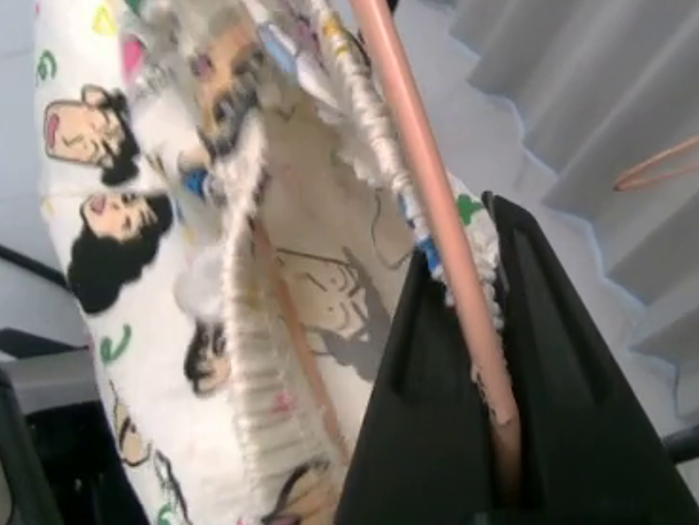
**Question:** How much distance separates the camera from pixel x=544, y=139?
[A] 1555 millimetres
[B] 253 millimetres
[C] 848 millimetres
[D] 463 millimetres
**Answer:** A

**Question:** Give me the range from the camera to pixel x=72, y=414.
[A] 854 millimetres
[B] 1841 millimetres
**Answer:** A

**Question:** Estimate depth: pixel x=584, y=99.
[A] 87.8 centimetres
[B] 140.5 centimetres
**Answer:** B

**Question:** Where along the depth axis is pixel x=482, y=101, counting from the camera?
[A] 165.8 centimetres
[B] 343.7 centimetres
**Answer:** A

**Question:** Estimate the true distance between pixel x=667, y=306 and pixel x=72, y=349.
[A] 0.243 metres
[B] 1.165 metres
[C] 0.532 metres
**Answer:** B

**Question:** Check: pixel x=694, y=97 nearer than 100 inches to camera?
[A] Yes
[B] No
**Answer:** A

